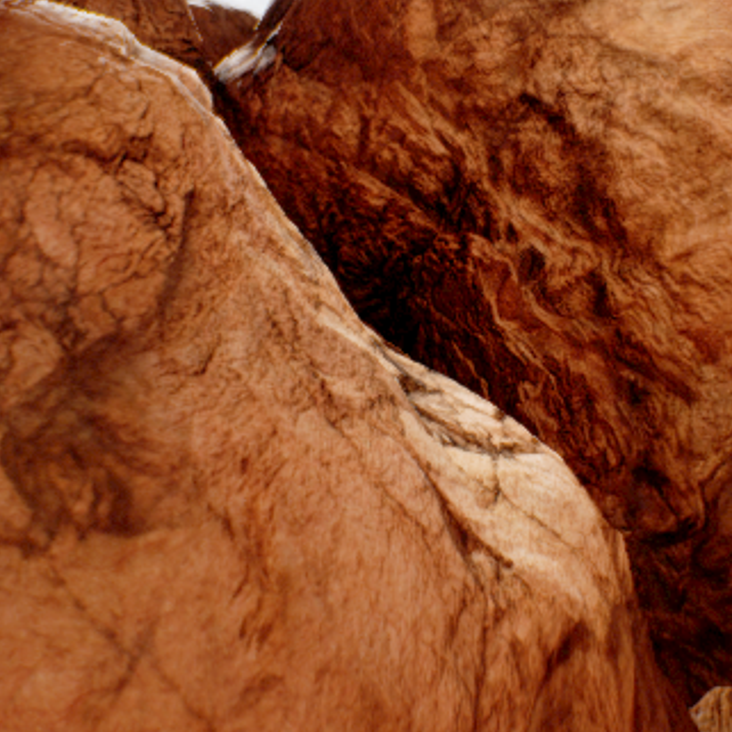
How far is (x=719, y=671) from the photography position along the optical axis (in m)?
17.4

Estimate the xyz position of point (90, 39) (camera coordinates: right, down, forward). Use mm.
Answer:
(-2133, -2580, 5757)

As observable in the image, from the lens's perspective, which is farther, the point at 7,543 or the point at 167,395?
the point at 167,395

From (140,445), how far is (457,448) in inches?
143

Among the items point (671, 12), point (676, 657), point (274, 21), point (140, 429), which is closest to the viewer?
point (140, 429)

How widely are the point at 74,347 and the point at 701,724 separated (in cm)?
784

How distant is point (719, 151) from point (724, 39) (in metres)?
2.65

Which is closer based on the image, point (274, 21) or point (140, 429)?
point (140, 429)

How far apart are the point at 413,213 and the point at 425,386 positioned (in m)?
12.2

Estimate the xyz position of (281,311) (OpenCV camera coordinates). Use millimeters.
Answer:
(-657, -487, 6146)

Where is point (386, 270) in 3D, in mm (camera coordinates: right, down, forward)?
(687, -2906, 21420)

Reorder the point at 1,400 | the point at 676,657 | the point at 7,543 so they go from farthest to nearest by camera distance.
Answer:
the point at 676,657 > the point at 1,400 > the point at 7,543

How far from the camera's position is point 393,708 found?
4.81m

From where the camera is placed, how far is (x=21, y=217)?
15.9ft

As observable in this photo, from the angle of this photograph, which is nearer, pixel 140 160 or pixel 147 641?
pixel 147 641

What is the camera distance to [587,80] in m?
15.1

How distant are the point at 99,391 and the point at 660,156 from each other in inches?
531

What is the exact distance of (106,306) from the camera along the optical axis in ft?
17.0

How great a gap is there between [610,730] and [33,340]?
5306mm

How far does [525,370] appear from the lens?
59.5 feet

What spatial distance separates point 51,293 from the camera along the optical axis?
195 inches

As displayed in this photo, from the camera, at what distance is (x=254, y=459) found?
16.7 feet

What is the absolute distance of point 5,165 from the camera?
485cm
